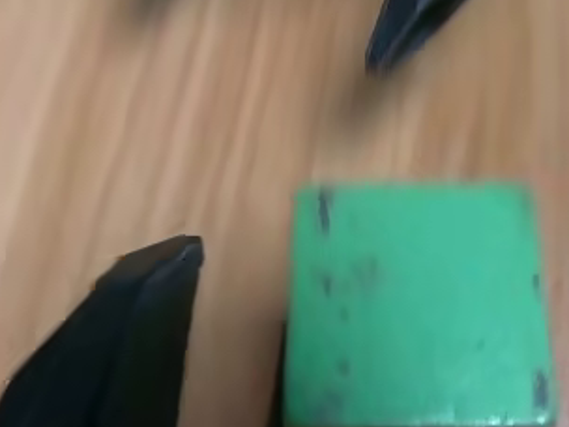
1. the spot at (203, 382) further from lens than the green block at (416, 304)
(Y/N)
Y.
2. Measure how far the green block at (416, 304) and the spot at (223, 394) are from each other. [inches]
Roughly 3.6 in.
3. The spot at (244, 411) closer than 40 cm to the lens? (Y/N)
Y.
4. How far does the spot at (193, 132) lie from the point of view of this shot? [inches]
About 9.1 in.
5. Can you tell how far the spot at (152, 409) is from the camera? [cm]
Close to 9.6 cm.
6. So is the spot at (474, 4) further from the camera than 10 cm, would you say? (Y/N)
Y.
